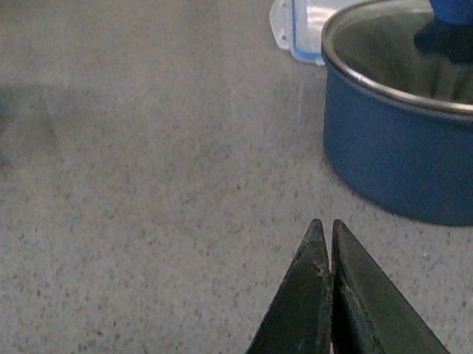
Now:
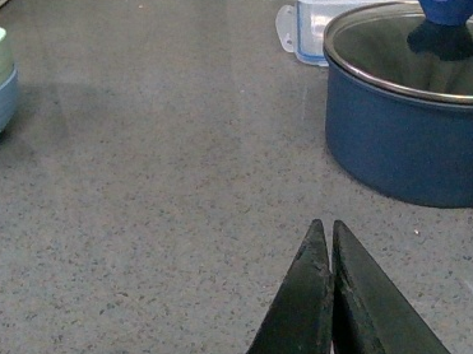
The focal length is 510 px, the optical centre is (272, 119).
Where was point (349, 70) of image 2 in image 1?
[350, 76]
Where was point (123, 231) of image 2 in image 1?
[99, 255]
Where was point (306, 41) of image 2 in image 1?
[302, 37]
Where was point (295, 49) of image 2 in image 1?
[290, 45]
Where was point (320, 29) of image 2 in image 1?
[317, 25]
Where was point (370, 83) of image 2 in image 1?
[373, 90]
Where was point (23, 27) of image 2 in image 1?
[0, 21]
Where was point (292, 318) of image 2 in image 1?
on the gripper
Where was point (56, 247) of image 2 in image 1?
[24, 275]
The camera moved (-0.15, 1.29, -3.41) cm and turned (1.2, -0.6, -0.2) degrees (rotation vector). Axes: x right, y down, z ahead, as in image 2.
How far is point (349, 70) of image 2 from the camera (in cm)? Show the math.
Same point in image 1: (350, 76)
Lens distortion: small
With the camera's turn undone = (350, 76) rotated by (-1.2, 0.6, 0.2) degrees = (355, 87)
Shift in y = 87 - 70 = 17 px
Pixels from centre = 87 - 119 = -32 px
Depth = (focal length * move down - pixels from centre * move ahead) / shift = (510 * 1.29 - (-32) * (-3.41)) / 17 = (657.9 - 109.12) / 17 = 548.78 / 17 = 32.3 cm
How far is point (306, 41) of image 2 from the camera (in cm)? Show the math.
Same point in image 1: (302, 37)
Lens distortion: small
With the camera's turn undone = (302, 37) rotated by (-1.2, 0.6, 0.2) degrees = (308, 48)
Shift in y = 48 - 41 = 7 px, too small to triangulate
Depth ≈ 53.6 cm
